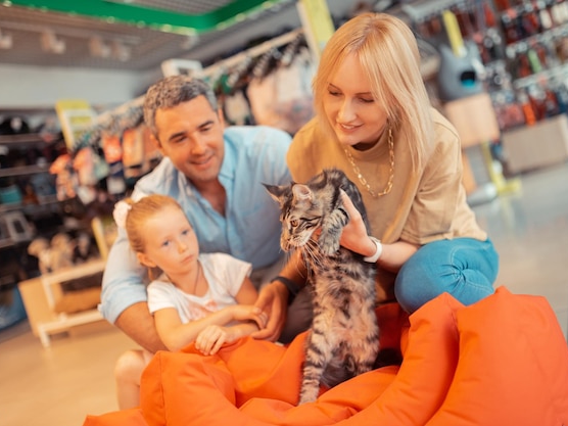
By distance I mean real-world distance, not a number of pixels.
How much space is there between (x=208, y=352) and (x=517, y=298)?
0.88 metres

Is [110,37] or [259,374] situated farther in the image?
[110,37]

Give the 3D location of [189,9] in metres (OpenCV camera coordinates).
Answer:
(-1.43, -3.08, 8.66)

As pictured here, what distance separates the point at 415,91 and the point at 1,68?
840 cm

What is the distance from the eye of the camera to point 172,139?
2.10 metres

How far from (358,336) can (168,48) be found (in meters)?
8.92

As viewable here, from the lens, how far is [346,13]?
897cm

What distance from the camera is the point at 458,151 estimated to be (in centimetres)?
175

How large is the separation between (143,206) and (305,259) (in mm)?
663

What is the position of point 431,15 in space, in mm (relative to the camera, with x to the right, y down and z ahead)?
(1951, -2606, 7487)

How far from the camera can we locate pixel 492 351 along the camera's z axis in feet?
4.06

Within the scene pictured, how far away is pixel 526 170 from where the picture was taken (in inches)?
289

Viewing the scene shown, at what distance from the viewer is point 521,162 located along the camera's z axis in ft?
24.0

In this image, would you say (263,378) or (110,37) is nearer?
(263,378)

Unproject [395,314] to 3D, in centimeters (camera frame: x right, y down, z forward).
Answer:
(37, 33, 186)

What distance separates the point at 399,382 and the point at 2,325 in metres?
6.48

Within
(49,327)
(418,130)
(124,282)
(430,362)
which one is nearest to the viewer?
(430,362)

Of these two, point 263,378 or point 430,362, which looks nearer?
point 430,362

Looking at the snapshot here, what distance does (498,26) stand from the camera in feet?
24.1

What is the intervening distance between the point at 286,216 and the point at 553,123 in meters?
6.45

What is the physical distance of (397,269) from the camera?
1837mm

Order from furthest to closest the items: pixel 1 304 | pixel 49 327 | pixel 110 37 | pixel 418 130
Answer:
pixel 110 37
pixel 1 304
pixel 49 327
pixel 418 130

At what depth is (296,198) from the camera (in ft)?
4.78
